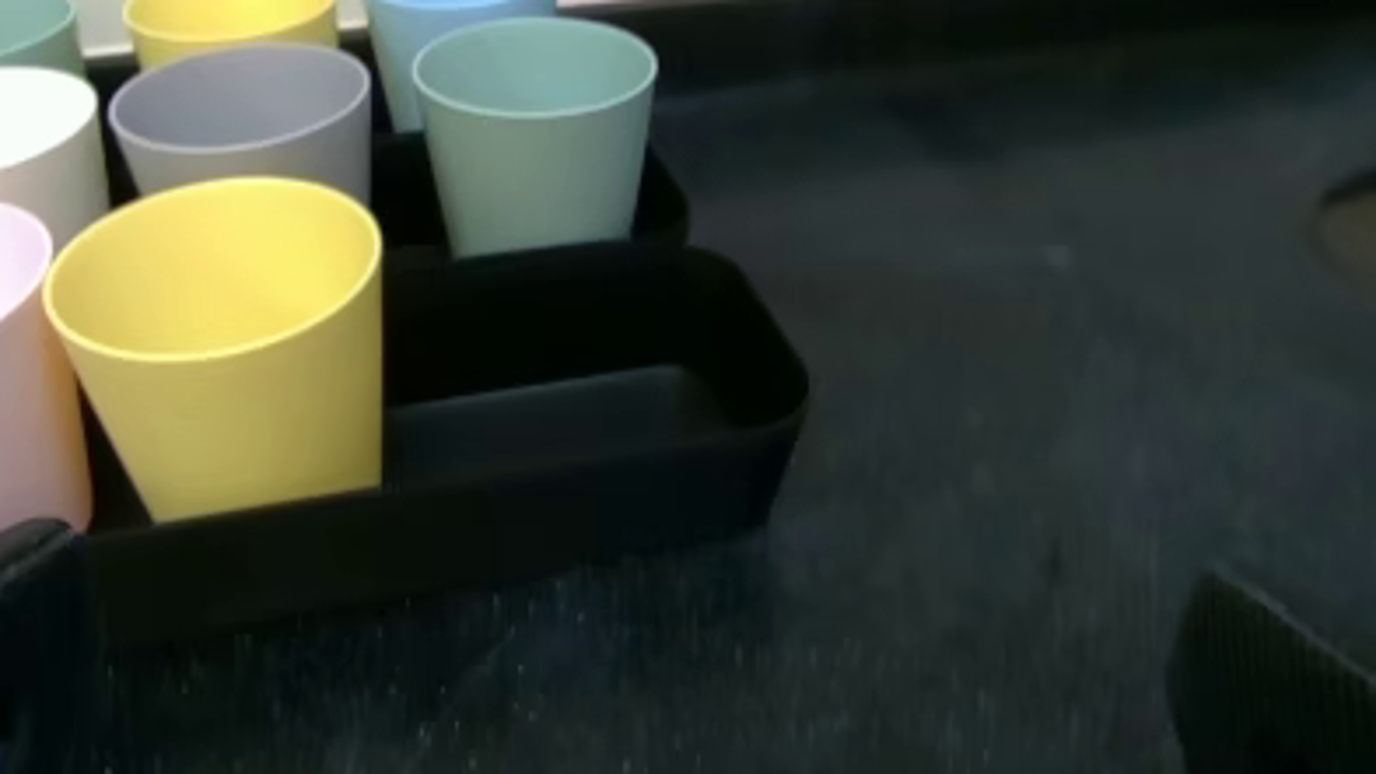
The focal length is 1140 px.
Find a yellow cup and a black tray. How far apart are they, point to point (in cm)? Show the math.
Yellow cup: pixel (215, 292), depth ≈ 28.6 cm
Black tray: pixel (593, 376), depth ≈ 34.9 cm
Gap in the image plane ≈ 10.0 cm
Depth gap = 34.9 − 28.6 = 6.3 cm
Straight-line distance = √(gap in the image plane² + depth gap²) = √(10.0² + 6.3²) = 11.8 cm
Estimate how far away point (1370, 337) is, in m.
0.368
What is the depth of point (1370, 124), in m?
0.495
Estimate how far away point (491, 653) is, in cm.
26.7
